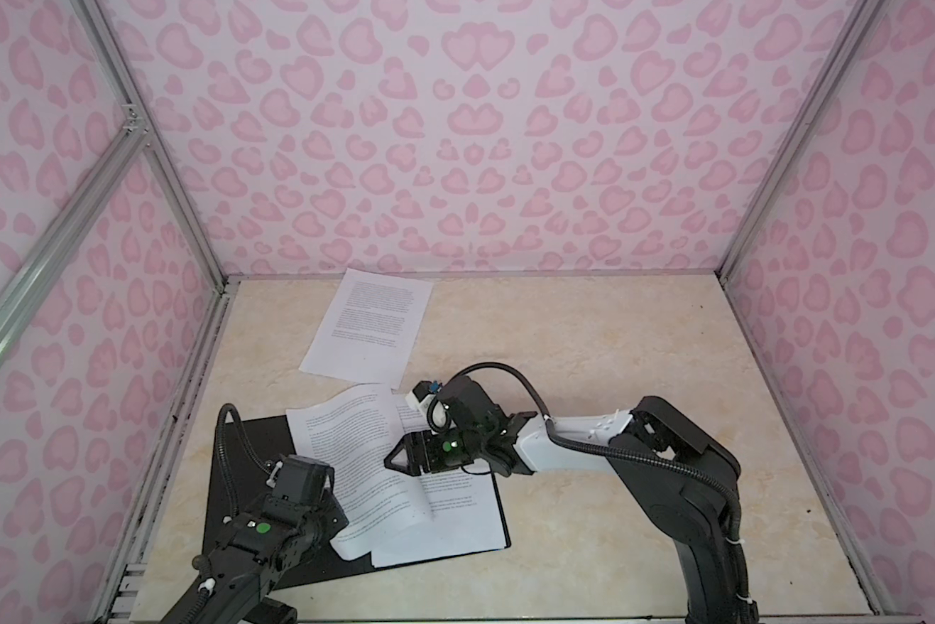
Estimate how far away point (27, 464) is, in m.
0.724
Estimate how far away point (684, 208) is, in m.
1.137
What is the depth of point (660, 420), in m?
0.556
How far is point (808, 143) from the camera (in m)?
0.980
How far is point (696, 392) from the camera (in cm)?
104.3
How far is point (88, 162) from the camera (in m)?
0.847
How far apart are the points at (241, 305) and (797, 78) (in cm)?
117.3
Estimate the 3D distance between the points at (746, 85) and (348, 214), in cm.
78.9
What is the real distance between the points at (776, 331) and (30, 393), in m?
1.321
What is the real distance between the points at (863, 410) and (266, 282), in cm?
119.3
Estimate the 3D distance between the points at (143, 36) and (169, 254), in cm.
40.2
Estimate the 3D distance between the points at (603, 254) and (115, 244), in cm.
99.0
